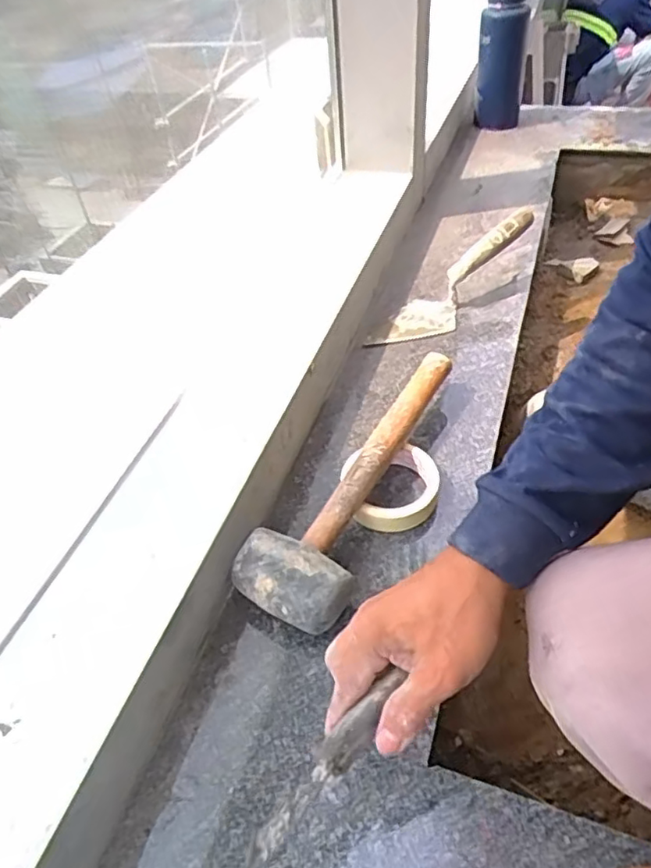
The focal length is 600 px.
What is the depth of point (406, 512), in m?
0.579
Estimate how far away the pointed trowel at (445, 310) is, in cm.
78.5
